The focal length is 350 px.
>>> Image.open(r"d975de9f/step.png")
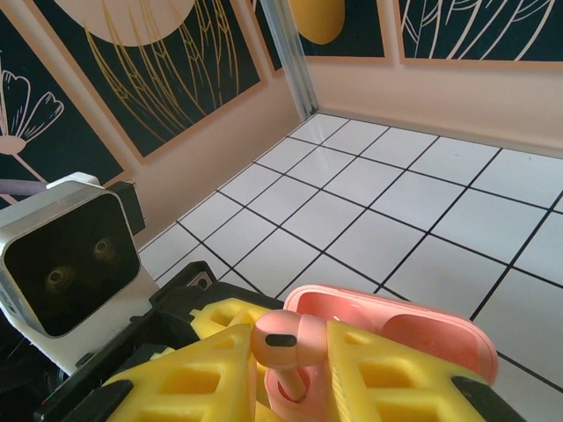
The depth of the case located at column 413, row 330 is 97 millimeters.
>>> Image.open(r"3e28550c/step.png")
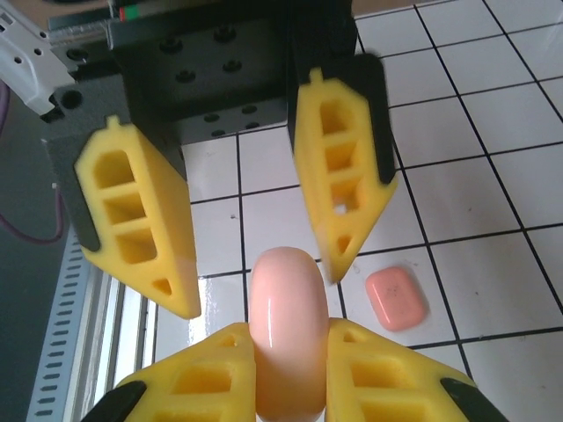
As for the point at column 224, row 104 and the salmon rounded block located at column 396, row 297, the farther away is the salmon rounded block located at column 396, row 297.
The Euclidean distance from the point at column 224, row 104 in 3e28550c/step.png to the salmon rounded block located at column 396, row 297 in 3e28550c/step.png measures 266 millimeters.
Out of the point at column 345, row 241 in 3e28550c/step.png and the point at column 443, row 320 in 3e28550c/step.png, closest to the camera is the point at column 345, row 241 in 3e28550c/step.png.
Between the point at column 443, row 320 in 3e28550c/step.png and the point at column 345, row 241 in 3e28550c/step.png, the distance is 279 millimeters.
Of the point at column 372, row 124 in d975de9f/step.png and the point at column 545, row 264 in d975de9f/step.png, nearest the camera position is the point at column 545, row 264 in d975de9f/step.png.
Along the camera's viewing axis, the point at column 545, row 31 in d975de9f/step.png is 430 millimeters out.
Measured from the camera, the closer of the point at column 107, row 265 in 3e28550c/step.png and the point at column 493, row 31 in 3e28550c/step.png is the point at column 107, row 265 in 3e28550c/step.png.
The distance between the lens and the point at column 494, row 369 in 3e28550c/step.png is 307 millimeters.
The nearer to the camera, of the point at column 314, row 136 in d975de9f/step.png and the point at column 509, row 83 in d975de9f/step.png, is the point at column 509, row 83 in d975de9f/step.png.
